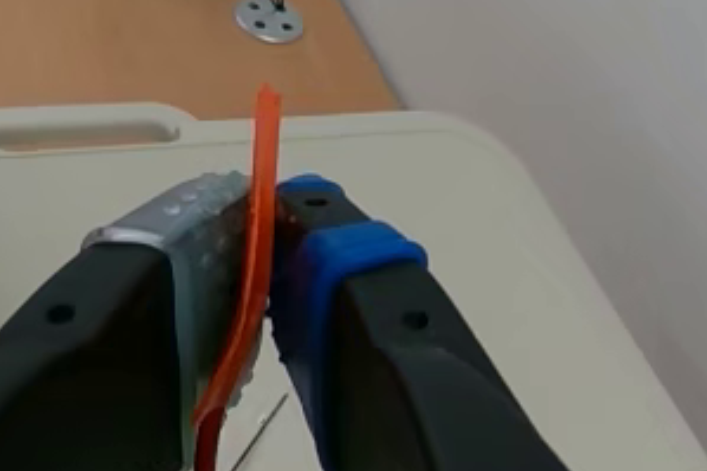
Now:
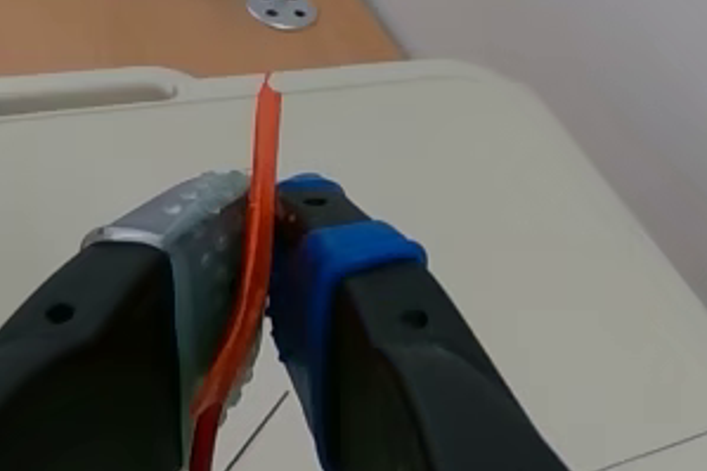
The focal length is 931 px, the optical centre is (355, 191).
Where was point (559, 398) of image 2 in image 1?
hidden
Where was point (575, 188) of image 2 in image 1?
[546, 248]
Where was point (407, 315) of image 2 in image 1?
on the gripper
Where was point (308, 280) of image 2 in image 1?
on the gripper
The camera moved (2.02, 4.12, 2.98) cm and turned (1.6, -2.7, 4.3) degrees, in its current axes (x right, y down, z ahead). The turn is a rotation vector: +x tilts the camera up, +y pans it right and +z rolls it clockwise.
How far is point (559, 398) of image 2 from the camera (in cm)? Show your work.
In image 1: hidden, so can't triangulate
Depth by eye ≈ 40.9 cm
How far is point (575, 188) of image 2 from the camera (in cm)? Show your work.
In image 1: (546, 248)
Lens distortion: small
Without the rotation = (546, 248) rotated by (-1.6, 2.7, -4.3) degrees = (597, 259)
Parallax in y = 259 − 188 = 71 px
Pixels from centre = 259 − 191 = 68 px
Depth = (focal length × move down − pixels from centre × move ahead) ÷ parallax = (931 × 4.12 − 68 × 2.98) ÷ 71 = (3835.72 − 202.64) ÷ 71 = 3633.08 ÷ 71 = 51.2 cm
